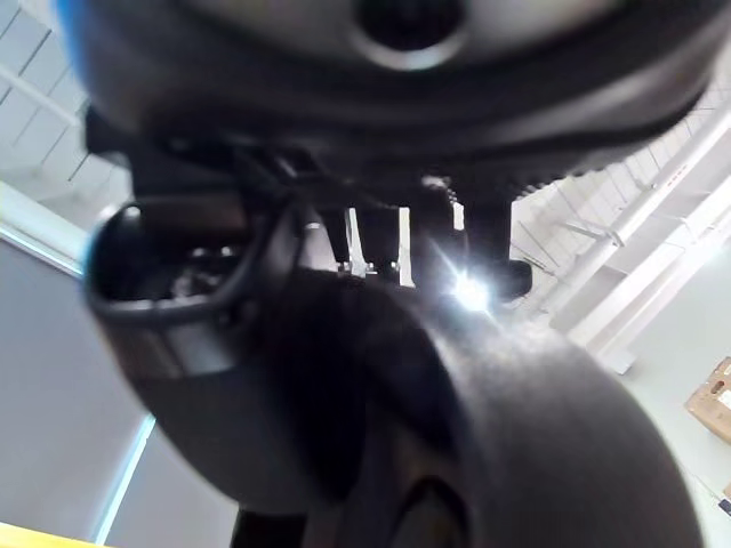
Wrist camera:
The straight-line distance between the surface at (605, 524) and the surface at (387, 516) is 31 mm.
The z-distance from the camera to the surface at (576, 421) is 48 mm.
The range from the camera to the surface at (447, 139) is 54 mm.
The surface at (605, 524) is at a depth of 42 mm.
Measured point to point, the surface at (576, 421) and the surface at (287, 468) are 48 mm apart.
